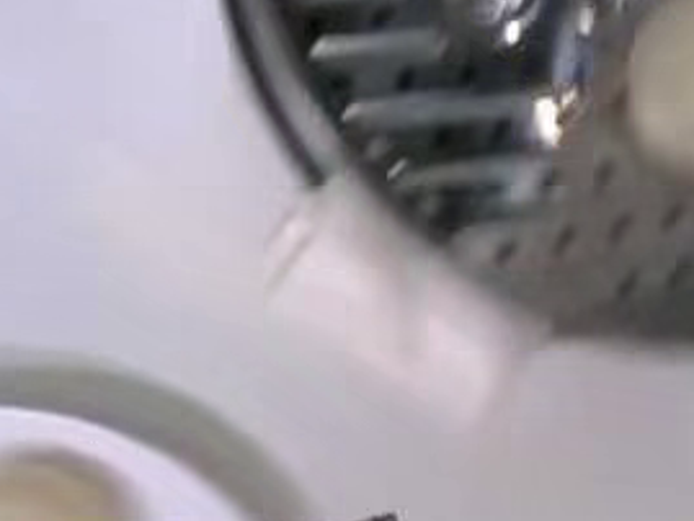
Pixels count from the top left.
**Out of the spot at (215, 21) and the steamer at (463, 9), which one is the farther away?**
spot at (215, 21)

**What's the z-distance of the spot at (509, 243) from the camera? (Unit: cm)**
33.1

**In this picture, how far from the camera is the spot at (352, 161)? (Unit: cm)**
32.0

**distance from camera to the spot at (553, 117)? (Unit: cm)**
33.2

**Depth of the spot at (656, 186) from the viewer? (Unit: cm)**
33.7

